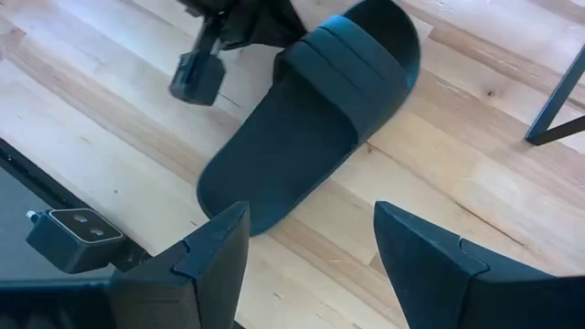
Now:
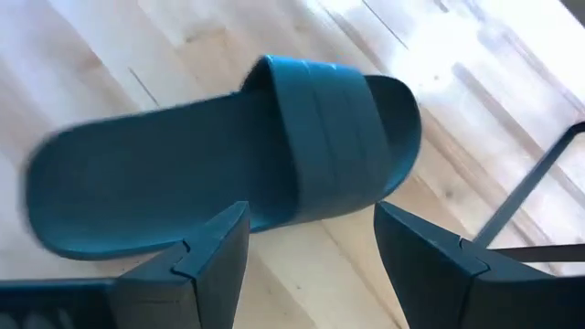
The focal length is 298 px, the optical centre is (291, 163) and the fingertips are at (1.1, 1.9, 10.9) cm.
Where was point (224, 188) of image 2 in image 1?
[304, 148]
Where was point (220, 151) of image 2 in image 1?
[294, 124]
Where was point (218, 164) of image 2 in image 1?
[296, 133]
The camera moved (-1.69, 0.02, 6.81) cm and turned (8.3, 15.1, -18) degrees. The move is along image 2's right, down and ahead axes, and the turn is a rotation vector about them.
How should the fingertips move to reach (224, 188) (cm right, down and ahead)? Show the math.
In image 1: (304, 148)
Lens distortion: small
Without the rotation = (304, 148) rotated by (-8.3, -15.1, 18) degrees = (223, 183)
Parallax in y = 183 - 188 = -5 px, too small to triangulate
Depth by eye ≈ 16.3 cm
Right of the camera = (x - centre x) * depth / focal length = (224 - 291) * 16.3 / 298 = -3.7 cm
Down from the camera = (y - centre y) * depth / focal length = (188 - 163) * 16.3 / 298 = 1.4 cm
Offset = (right, down, depth) - fingertips = (-3.7, 1.4, 16.3) - (1.1, 1.9, 10.9) = (-4.8, -0.5, 5.4) cm
Would closing now pinch that exact spot? no
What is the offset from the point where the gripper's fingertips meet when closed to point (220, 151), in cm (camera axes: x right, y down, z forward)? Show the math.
In image 1: (294, 124)
Lens distortion: small
Without the rotation = (294, 124) rotated by (-8.3, -15.1, 18) degrees = (221, 157)
Parallax in y = 157 - 151 = 6 px, too small to triangulate
Depth by eye ≈ 16.7 cm
Right of the camera = (x - centre x) * depth / focal length = (220 - 291) * 16.7 / 298 = -4.0 cm
Down from the camera = (y - centre y) * depth / focal length = (151 - 163) * 16.7 / 298 = -0.7 cm
Offset = (right, down, depth) - fingertips = (-4.0, -0.7, 16.7) - (1.1, 1.9, 10.9) = (-5.1, -2.6, 5.8) cm
Would closing now pinch that exact spot? no
